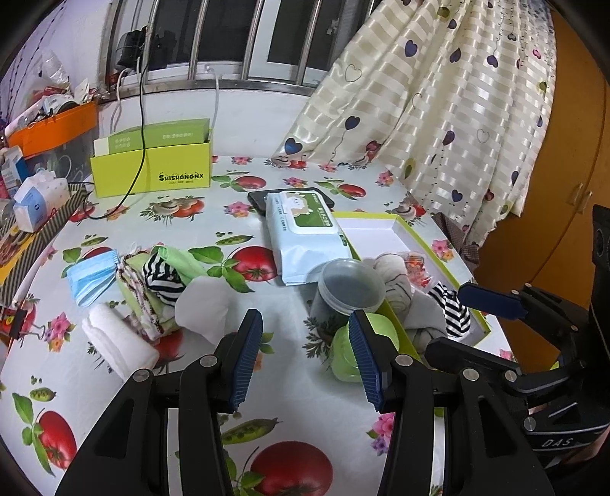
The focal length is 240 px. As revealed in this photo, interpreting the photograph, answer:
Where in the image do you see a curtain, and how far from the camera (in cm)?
[439,115], 50.5 cm

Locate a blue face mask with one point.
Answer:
(91, 276)

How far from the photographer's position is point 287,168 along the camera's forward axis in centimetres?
58.4

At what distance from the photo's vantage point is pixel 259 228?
14.36 inches

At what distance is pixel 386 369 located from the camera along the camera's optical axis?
73 millimetres

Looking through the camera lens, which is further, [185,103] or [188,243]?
[185,103]

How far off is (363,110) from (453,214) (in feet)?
1.874

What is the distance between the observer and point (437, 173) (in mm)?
726

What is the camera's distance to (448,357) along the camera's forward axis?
92mm

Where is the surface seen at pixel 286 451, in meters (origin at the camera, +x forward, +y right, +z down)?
(0.147, -0.014, 0.164)

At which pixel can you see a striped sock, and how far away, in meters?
[161, 276], 0.191 meters

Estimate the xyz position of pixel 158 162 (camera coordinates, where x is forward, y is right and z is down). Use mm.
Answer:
(362, -279, -180)

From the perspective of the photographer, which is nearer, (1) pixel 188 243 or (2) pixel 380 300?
(2) pixel 380 300

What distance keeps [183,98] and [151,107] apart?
0.094 m

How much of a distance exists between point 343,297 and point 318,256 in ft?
0.215

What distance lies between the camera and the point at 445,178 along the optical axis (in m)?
0.719

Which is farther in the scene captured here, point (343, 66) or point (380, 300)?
point (343, 66)

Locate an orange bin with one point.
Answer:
[53, 130]

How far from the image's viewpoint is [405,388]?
63 millimetres

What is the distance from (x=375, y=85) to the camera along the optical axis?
435mm

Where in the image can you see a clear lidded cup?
(351, 290)

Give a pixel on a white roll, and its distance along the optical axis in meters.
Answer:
(117, 343), 0.158 meters

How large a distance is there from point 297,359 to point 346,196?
40.2 cm
